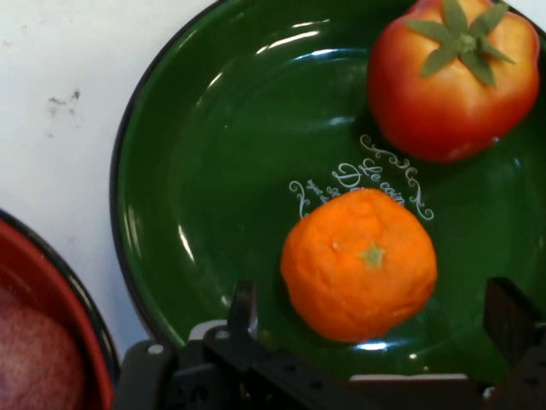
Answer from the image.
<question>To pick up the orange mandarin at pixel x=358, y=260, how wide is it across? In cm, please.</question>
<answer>About 6.1 cm.</answer>
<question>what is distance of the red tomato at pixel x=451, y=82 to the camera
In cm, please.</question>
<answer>About 20.8 cm.</answer>
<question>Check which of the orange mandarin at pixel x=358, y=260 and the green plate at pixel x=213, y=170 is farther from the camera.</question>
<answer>The green plate.</answer>
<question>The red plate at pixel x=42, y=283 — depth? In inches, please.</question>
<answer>About 8.5 in.</answer>
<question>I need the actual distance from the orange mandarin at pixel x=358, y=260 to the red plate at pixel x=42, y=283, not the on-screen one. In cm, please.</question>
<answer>About 13.1 cm.</answer>
